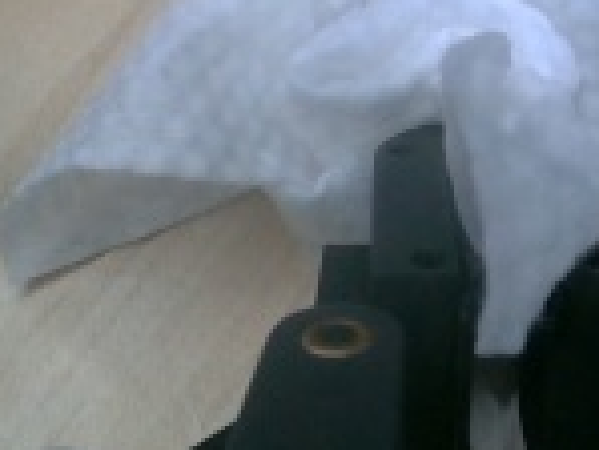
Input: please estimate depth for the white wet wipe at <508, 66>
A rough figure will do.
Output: 8 cm
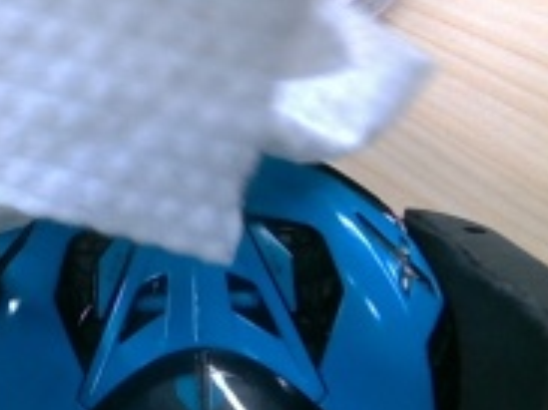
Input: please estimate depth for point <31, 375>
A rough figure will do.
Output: 7 cm
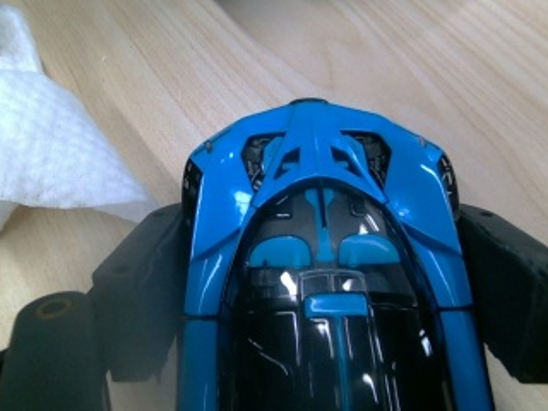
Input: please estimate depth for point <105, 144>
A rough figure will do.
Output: 11 cm
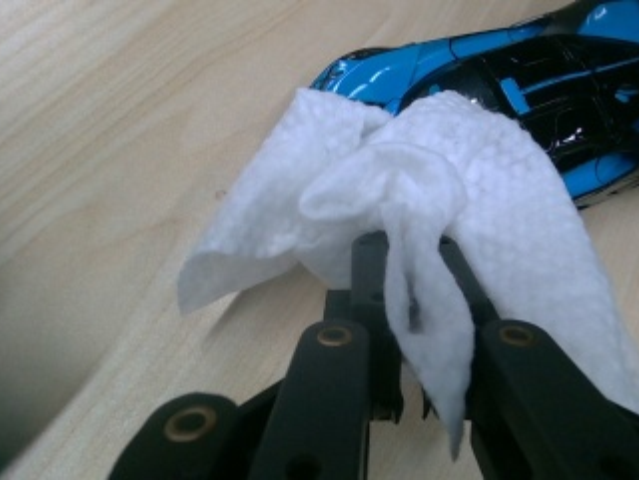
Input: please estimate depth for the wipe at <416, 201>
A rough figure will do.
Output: 8 cm
